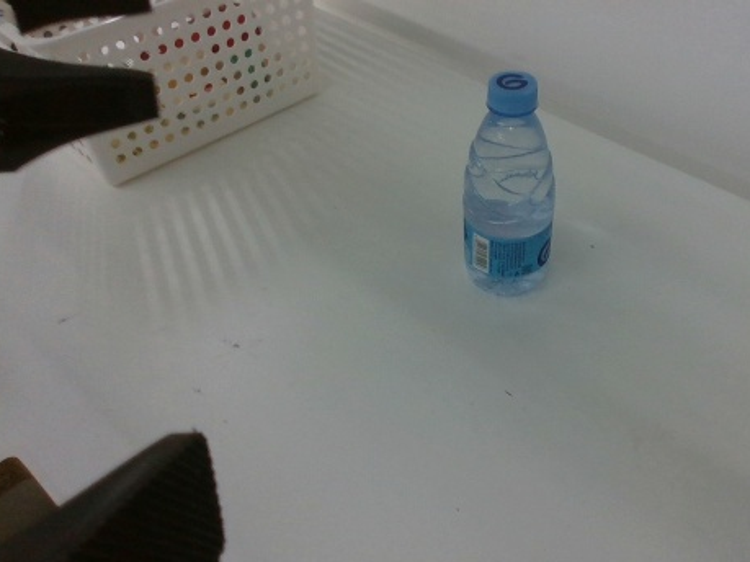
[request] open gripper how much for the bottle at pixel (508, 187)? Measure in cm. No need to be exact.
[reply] Approximately 6 centimetres.
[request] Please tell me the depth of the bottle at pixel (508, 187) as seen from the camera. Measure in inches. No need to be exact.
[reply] 20 inches from the camera.
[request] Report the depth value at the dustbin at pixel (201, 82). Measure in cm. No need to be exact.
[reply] I'd estimate 67 centimetres.
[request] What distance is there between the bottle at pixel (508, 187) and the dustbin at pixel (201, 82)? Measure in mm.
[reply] Estimated: 337 millimetres.
